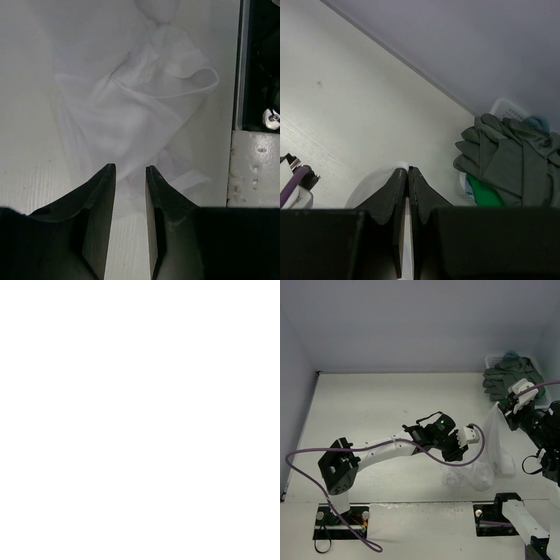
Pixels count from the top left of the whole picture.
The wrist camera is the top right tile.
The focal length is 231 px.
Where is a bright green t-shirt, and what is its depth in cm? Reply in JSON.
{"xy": [482, 192], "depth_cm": 45.8}
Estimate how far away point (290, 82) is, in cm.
58.6
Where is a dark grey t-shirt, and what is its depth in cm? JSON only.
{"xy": [514, 157], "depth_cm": 46.4}
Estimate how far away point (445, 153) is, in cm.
64.3
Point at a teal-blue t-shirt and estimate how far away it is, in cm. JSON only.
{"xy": [537, 122], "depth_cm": 65.1}
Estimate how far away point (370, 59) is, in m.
0.712
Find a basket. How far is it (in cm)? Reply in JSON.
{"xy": [502, 106], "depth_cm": 66.9}
